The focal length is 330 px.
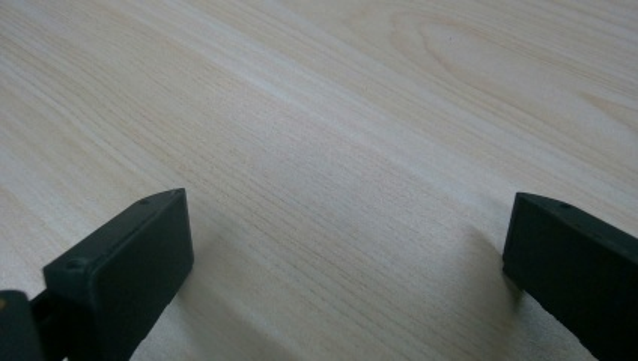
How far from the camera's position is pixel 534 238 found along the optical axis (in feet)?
0.248

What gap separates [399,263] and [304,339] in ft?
0.114

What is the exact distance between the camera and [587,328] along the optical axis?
0.065 metres

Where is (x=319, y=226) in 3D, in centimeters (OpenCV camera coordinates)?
(0.0, 1.5, 10.3)

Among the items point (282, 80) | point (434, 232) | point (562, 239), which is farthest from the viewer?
point (282, 80)

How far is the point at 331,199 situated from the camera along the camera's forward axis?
0.107m

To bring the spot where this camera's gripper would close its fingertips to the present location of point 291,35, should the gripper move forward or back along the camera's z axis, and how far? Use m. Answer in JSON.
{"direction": "forward", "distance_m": 0.029}

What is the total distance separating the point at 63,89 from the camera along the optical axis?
12.7 centimetres

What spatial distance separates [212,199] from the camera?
0.351 feet

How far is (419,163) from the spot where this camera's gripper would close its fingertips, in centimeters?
2.9

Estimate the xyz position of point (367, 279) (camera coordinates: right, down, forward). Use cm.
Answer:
(1.5, 2.9, 9.6)

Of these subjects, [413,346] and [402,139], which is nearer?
[413,346]

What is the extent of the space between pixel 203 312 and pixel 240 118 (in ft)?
0.221

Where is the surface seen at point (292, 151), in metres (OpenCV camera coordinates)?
(-0.009, -0.010, 0.115)

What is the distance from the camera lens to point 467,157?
4.52 inches

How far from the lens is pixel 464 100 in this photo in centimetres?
12.6

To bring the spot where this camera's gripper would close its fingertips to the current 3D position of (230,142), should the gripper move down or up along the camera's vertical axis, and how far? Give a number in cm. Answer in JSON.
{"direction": "up", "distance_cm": 2.0}

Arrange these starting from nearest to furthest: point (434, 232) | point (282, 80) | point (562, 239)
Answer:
1. point (562, 239)
2. point (434, 232)
3. point (282, 80)

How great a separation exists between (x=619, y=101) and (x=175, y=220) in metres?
0.164

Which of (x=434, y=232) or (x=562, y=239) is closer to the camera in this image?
(x=562, y=239)

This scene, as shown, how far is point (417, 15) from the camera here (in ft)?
0.487

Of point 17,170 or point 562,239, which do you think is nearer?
point 562,239

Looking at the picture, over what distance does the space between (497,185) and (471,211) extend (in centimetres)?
1.4

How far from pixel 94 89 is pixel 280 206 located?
0.090 metres

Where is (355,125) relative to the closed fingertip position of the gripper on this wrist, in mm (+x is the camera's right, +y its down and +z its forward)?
(5, -27, 8)

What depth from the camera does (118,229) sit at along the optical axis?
62 mm

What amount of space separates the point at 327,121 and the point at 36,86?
0.115m
